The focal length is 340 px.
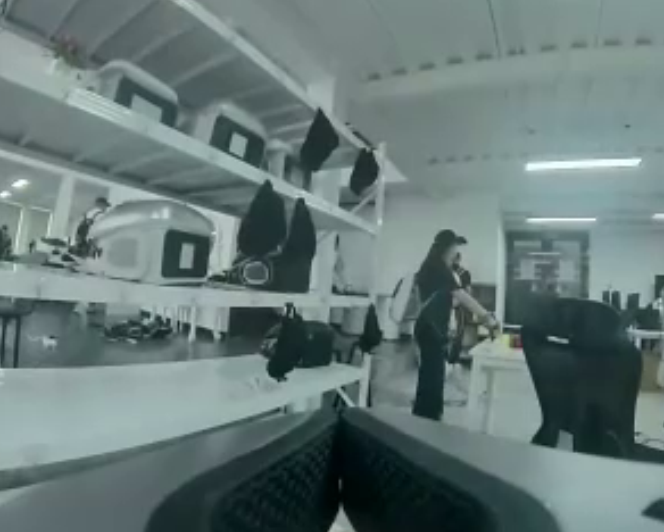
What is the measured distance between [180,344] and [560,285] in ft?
19.457

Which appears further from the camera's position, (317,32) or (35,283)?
(317,32)

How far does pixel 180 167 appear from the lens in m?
1.054

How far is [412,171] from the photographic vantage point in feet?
15.670

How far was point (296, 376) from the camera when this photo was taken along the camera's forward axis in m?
1.610

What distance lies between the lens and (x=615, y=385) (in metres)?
0.883

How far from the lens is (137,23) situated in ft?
2.881

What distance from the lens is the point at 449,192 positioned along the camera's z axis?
5.221 m

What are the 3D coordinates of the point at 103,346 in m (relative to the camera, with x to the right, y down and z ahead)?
(-2.138, 0.780, 2.847)

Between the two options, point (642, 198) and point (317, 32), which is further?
point (642, 198)

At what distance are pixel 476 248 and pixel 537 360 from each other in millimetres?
4281

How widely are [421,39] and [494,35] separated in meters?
0.528

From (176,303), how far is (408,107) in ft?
10.052

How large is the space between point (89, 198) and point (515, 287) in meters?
7.676

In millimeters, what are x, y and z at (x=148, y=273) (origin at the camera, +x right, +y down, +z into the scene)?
(-513, 26, 896)

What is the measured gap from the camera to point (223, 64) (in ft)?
3.662

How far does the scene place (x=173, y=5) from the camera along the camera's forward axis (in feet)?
2.607

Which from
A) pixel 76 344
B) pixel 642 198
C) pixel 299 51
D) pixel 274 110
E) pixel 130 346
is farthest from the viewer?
pixel 642 198

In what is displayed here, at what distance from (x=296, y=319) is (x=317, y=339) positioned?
65.0 centimetres

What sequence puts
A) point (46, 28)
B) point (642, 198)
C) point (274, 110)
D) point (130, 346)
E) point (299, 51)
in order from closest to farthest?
point (46, 28)
point (274, 110)
point (299, 51)
point (130, 346)
point (642, 198)

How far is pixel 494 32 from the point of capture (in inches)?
77.91

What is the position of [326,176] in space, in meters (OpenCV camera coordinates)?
(-0.040, -0.649, 2.419)

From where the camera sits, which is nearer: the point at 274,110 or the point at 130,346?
the point at 274,110
